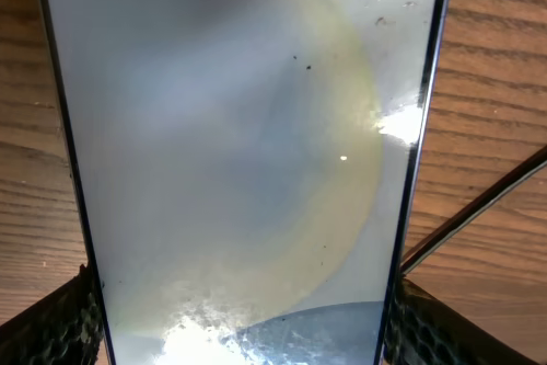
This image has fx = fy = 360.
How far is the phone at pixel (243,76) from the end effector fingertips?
Roughly 2.2 inches
